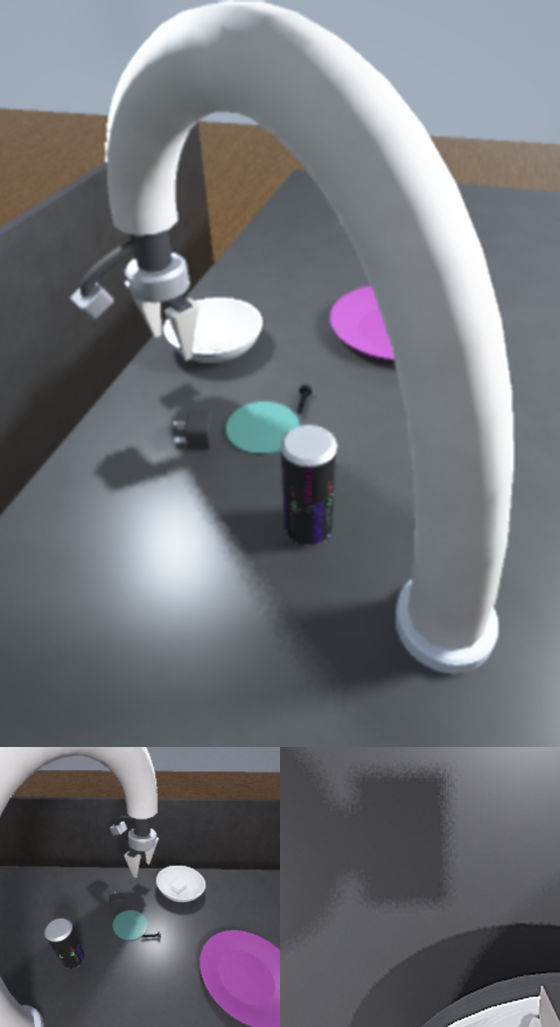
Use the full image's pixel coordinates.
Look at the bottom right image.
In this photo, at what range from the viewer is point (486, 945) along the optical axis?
210mm

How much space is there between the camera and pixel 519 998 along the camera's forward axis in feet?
0.543

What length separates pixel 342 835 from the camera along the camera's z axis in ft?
0.619

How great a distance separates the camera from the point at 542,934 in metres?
0.207

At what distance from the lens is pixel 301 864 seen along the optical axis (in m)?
0.194

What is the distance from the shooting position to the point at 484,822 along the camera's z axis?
0.186 meters

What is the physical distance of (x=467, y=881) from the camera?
0.645 ft
